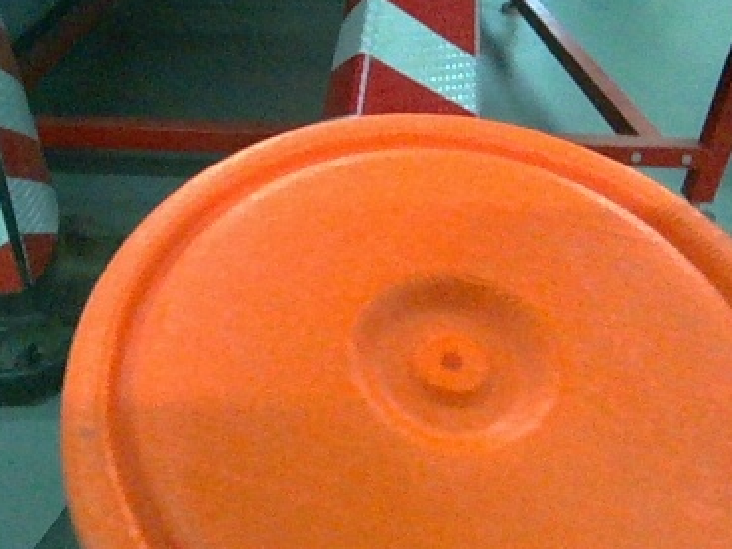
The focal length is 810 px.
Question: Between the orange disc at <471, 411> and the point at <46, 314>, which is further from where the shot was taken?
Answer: the point at <46, 314>

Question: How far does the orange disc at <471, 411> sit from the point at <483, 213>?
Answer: 1.7 centimeters

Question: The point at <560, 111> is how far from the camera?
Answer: 175.1 centimeters

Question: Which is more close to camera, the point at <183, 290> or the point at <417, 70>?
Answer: the point at <183, 290>

